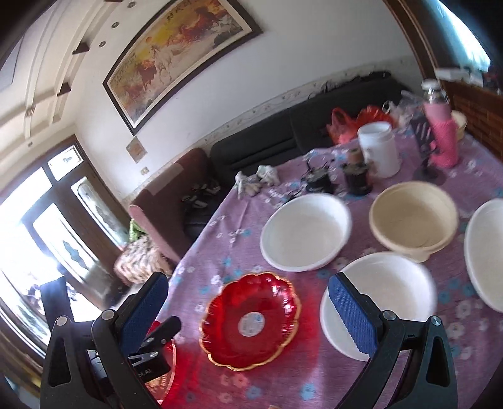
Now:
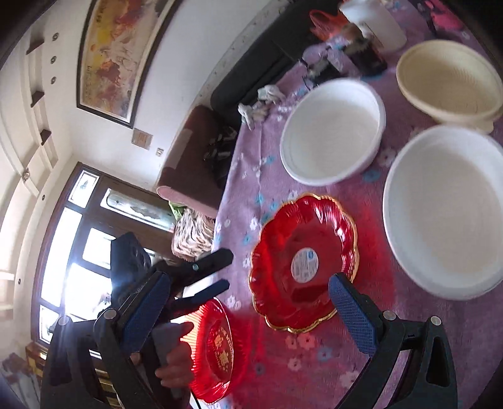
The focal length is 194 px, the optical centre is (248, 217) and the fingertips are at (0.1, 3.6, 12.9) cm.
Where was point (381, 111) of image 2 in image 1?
[348, 230]
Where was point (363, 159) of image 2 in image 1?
[322, 261]
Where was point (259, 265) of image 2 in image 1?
[213, 313]
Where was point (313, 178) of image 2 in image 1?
[279, 262]
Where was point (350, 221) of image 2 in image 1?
[297, 301]
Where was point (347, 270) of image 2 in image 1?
[285, 335]
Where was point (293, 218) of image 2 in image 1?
[252, 287]
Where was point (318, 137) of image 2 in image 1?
[293, 232]
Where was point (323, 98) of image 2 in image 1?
[310, 204]
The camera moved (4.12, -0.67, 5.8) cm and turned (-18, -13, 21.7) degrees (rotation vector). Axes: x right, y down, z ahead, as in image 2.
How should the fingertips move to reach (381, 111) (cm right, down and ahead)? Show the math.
Match in image 1: (348, 230)
Lens distortion: too large to triangulate
Depth by eye ~ 13.2 cm
Right of the camera ~ 12.9 cm
Down from the camera ~ -10.2 cm
Offset = (right, down, depth) - fingertips = (12.9, -10.2, 13.2) - (0.1, 3.6, 12.9) = (12.8, -13.8, 0.3) cm
Is that point where the fingertips would close? no
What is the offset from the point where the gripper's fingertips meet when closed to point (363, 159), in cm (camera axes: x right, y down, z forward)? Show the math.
Match in image 1: (322, 261)
Lens distortion: too large to triangulate
Depth by eye ~ 14.8 cm
Right of the camera ~ 10.5 cm
Down from the camera ~ -5.3 cm
Offset = (right, down, depth) - fingertips = (10.5, -5.3, 14.8) - (0.1, 3.6, 12.9) = (10.4, -8.9, 1.9) cm
Is that point where the fingertips would close? no
